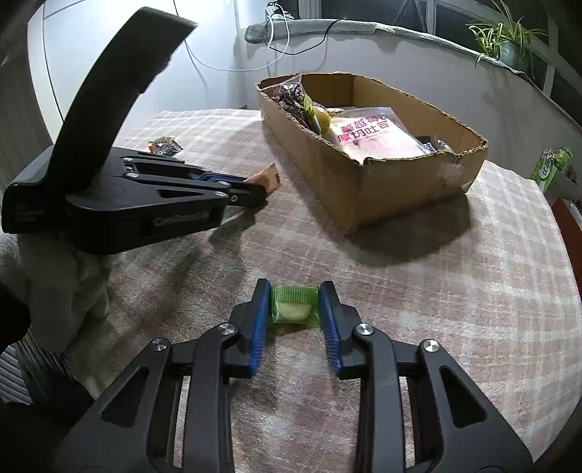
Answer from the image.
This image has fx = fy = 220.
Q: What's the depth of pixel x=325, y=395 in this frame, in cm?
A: Around 8.8 centimeters
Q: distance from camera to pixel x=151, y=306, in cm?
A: Around 12.3 centimeters
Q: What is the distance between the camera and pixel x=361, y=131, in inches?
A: Around 6.9 inches
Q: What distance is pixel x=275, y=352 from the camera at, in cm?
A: Around 10.5 centimeters
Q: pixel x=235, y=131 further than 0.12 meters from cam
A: Yes
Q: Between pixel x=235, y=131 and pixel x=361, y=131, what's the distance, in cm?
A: Around 18.8 centimeters
